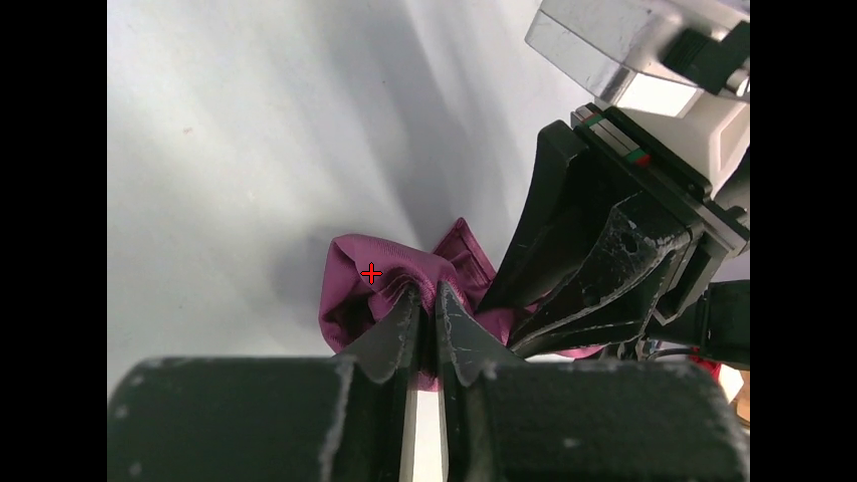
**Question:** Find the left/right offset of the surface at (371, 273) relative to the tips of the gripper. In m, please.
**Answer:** left 0.019

